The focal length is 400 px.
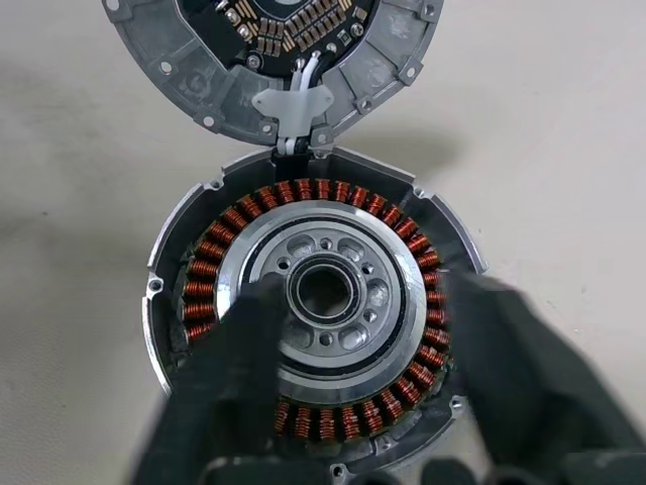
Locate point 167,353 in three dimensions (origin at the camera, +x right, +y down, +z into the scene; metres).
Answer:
(-0.042, 0.029, 0.107)

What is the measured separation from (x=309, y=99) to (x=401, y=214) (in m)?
0.045

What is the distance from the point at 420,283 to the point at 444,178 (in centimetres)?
6.4

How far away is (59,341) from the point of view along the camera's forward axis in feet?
0.393

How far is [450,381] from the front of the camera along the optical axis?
0.114m

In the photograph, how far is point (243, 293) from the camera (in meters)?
0.098

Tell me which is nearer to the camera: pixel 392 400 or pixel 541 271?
pixel 392 400

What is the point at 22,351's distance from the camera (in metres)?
0.117

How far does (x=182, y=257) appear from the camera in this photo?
11.9 centimetres

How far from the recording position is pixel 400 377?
110 mm

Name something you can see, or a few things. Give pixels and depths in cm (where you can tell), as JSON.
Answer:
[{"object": "motor housing", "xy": [323, 304]}, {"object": "lid", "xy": [273, 61], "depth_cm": 10.7}]

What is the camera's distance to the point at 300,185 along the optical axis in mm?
123

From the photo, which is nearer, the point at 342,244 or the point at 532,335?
the point at 532,335

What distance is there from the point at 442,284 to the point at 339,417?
45 mm

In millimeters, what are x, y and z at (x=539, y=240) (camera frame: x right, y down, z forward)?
(88, -2, 158)

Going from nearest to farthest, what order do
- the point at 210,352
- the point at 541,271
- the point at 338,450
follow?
the point at 210,352 → the point at 338,450 → the point at 541,271

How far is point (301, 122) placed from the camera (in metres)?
0.112

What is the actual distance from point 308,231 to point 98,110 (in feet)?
0.348
